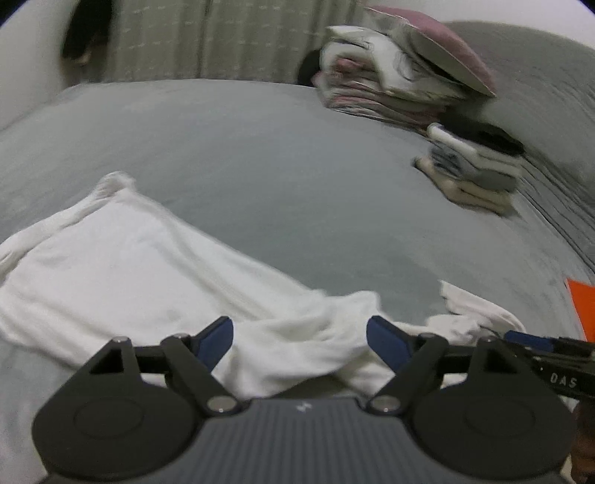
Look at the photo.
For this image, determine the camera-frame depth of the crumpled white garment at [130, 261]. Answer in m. About 0.223m.
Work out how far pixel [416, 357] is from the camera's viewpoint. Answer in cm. About 8.2cm.
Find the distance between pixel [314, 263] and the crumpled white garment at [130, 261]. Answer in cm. About 18.2cm.
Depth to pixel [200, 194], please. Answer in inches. About 13.3in.
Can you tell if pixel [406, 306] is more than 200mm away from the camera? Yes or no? Yes.
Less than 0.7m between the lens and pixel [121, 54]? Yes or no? No.
